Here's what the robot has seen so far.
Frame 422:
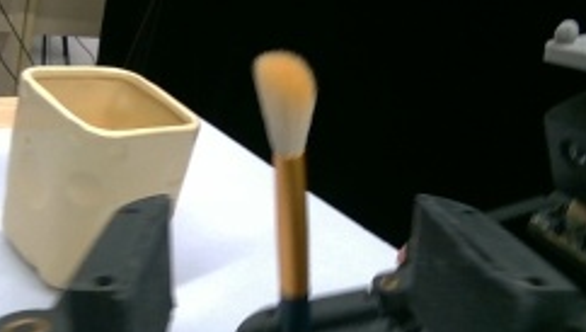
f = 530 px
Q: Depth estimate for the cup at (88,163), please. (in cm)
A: 24.8 cm
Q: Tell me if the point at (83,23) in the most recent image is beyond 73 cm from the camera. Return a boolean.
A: true
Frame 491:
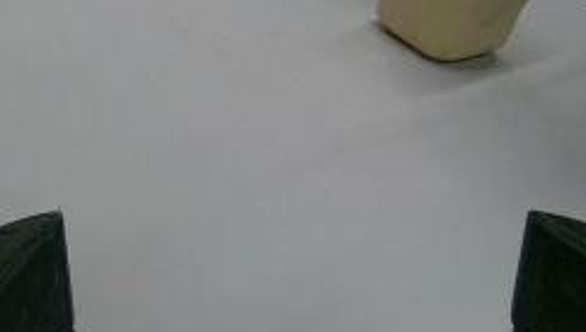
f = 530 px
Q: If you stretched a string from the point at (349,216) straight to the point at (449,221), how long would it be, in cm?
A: 4.9 cm
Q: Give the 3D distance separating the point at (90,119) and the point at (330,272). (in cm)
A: 14.5 cm
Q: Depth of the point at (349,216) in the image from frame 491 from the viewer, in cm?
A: 24.7 cm
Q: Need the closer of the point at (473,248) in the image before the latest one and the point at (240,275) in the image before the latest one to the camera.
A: the point at (473,248) in the image before the latest one
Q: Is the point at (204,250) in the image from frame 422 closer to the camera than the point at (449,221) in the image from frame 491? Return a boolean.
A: false
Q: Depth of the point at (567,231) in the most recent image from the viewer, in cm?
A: 9.1 cm
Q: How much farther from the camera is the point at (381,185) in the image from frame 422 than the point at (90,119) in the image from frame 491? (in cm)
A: 83.5 cm
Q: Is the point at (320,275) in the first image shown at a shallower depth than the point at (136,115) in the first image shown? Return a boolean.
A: false
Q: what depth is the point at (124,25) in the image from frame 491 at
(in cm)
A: 35.0 cm
